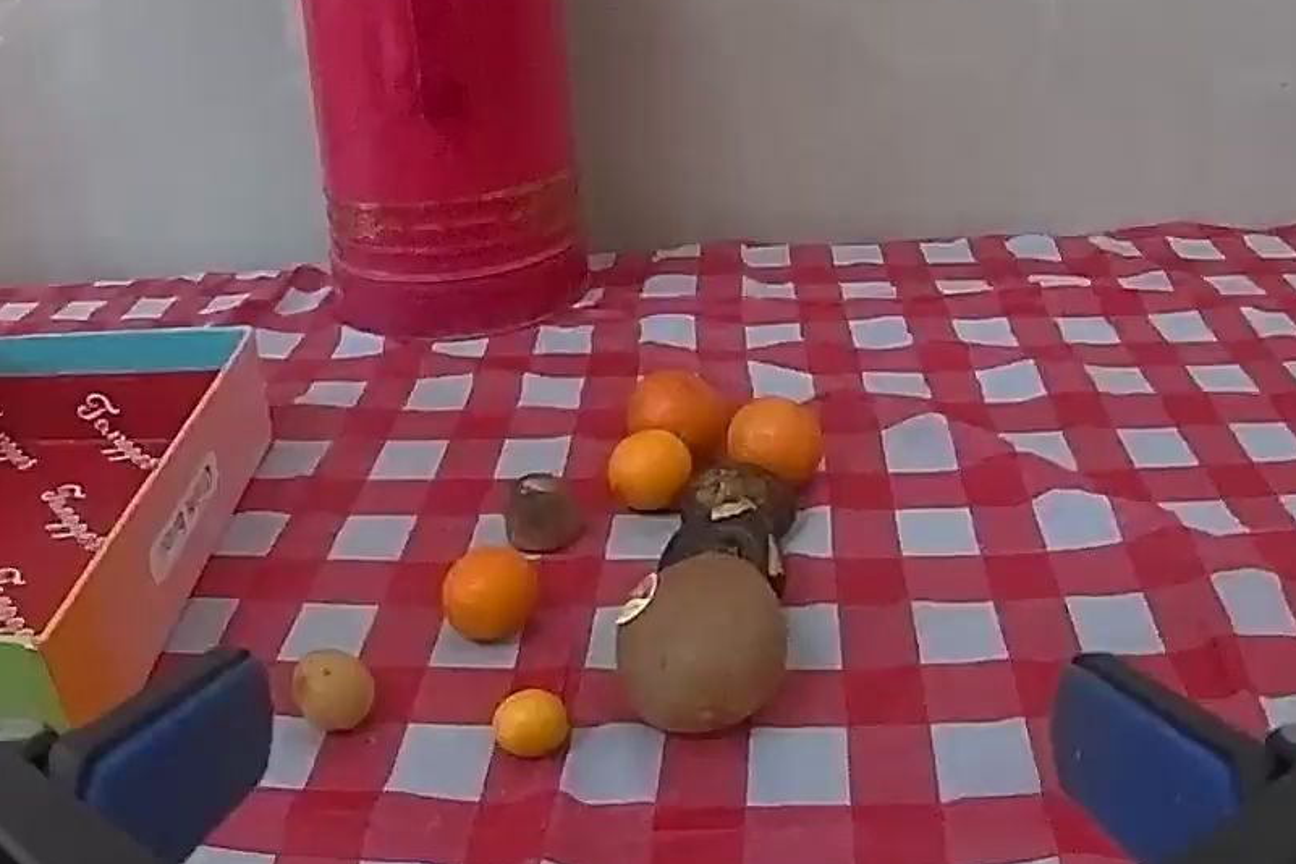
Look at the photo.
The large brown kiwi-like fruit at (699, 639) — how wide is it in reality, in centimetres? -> About 5.0 centimetres.
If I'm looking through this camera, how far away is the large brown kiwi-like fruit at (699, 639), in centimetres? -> About 34.9 centimetres.
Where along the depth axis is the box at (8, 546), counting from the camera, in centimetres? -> About 46.2 centimetres.
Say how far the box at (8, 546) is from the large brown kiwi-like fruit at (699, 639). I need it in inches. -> About 12.4 inches.
